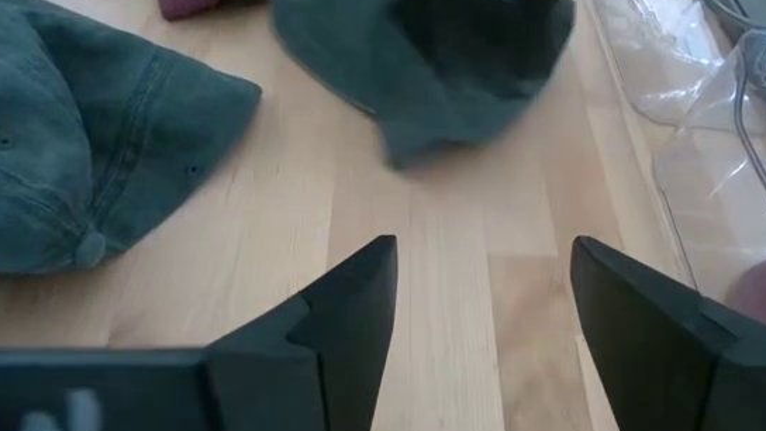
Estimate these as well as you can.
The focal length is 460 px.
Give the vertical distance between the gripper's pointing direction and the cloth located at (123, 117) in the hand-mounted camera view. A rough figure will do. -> Around 4 millimeters up, I think.
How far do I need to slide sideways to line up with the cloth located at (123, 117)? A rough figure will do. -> 189 millimeters left to line up with the cloth located at (123, 117).
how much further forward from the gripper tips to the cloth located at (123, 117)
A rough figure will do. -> 153 millimeters or so.
